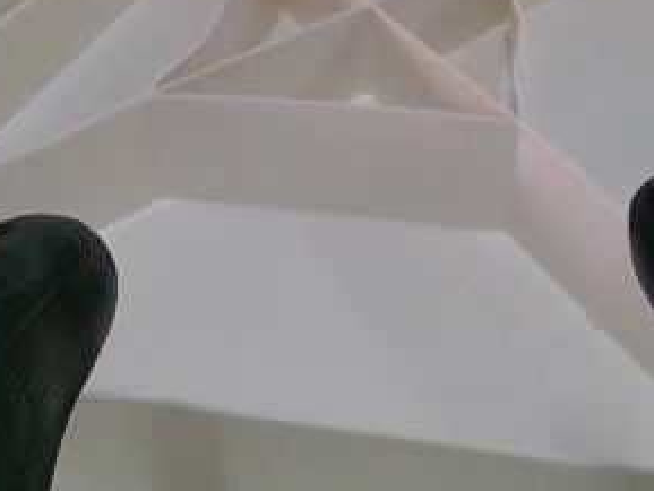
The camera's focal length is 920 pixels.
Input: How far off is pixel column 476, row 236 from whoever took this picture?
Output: Around 22.3 centimeters.
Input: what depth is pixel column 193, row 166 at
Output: The depth is 23.0 centimeters.
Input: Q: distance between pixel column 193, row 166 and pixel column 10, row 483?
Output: Around 15.8 centimeters, point to point.
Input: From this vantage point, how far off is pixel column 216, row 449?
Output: I'd say 14.1 centimeters.
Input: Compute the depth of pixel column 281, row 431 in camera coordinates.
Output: Maybe 13.7 centimeters.
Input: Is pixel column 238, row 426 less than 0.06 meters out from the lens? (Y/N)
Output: N
